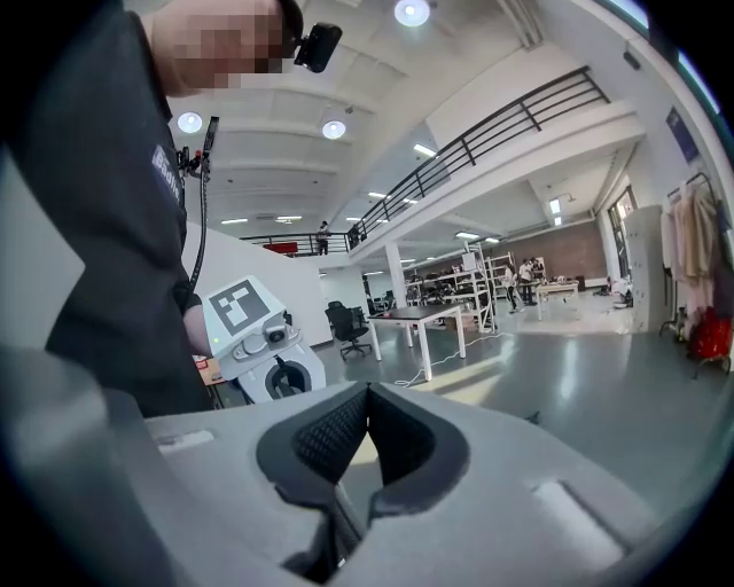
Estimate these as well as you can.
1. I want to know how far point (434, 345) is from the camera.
269.0 cm
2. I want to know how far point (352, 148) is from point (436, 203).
380.0 cm
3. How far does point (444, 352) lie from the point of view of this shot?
230.6 cm
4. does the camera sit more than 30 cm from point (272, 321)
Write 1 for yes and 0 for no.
0
